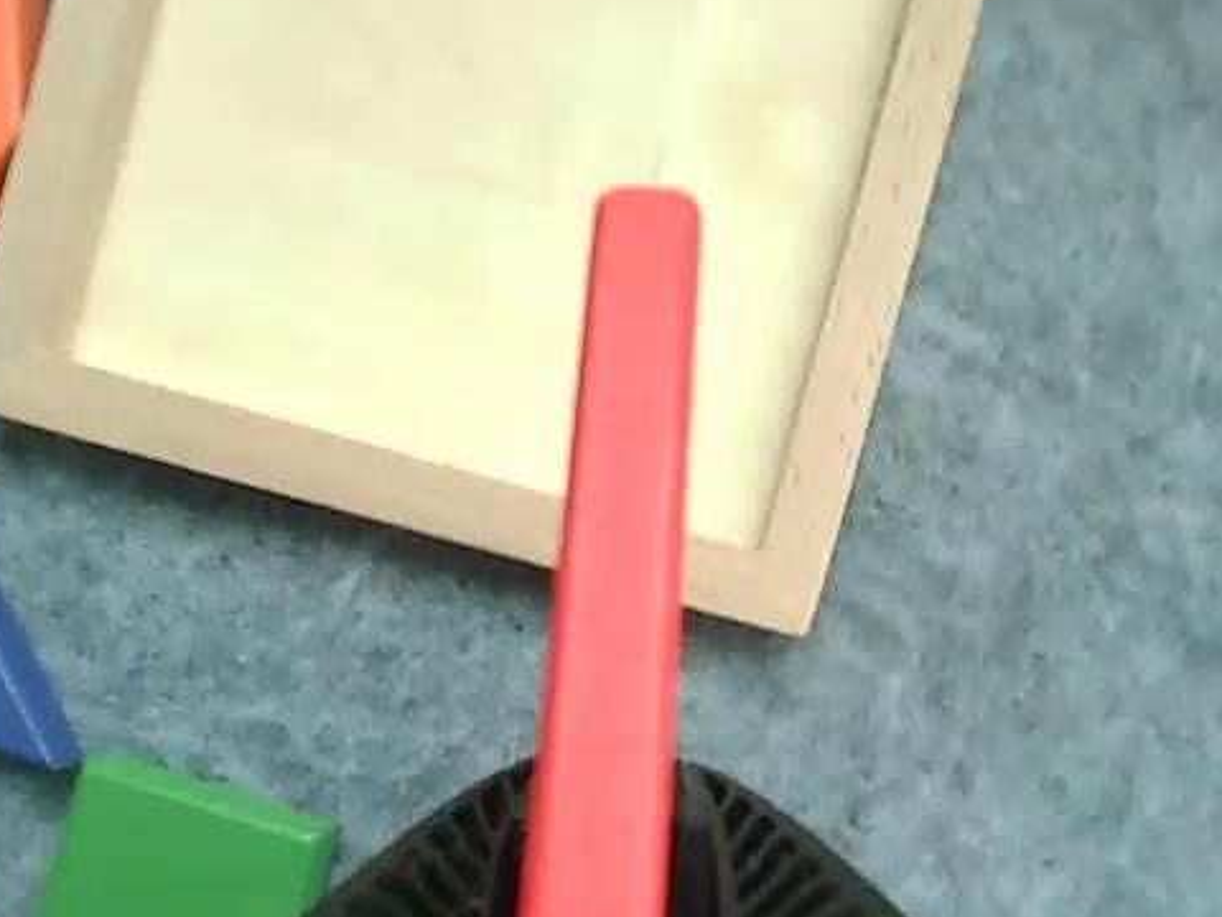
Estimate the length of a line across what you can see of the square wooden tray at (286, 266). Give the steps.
Actual span ~ 12.0 cm
Edge pixels: (41, 66), (899, 299)
Span in the image = sqrt((899 - 41)**2 + (299 - 66)**2) = 889 px
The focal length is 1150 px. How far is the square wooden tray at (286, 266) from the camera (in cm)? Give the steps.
Depth = focal length * actual span / span in the image = 1150 * 12.0 / 889 = 15.5 cm
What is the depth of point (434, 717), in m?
0.166
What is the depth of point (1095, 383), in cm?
16.5
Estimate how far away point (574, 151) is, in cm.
16.2
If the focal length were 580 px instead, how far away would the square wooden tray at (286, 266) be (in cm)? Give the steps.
Depth = focal length * actual span / span in the image = 580 * 12.0 / 889 = 7.8 cm
